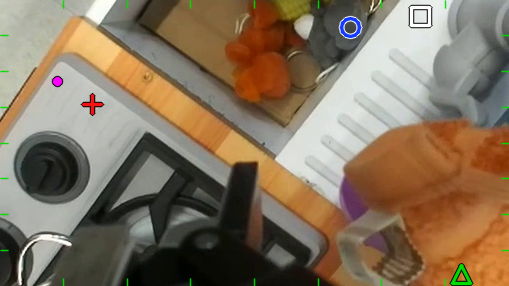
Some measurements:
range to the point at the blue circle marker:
38 centimetres
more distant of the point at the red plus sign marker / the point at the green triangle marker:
the point at the red plus sign marker
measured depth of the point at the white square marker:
34 centimetres
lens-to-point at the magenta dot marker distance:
37 centimetres
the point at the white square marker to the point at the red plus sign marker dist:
21 centimetres
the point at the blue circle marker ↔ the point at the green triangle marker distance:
23 centimetres
